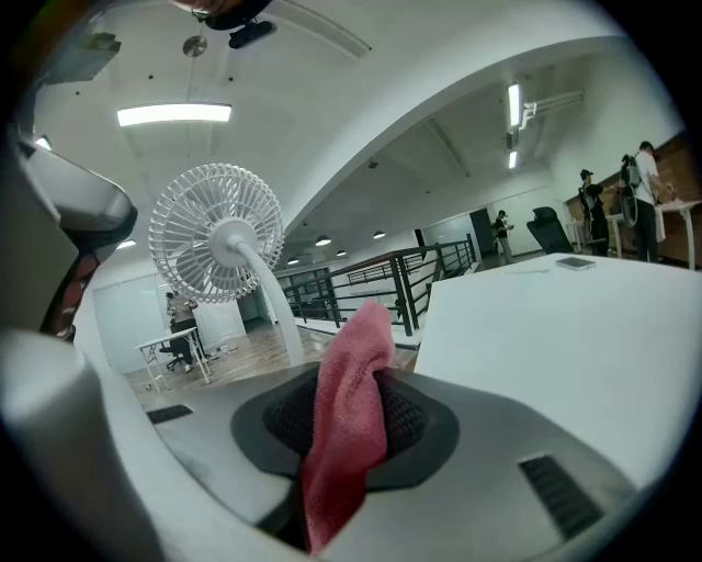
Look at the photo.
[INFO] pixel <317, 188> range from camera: 2.15 metres
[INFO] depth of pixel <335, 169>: 1.82 metres
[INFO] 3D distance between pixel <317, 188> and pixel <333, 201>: 2.82 metres
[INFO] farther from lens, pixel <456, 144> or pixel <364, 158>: Pixel <456, 144>
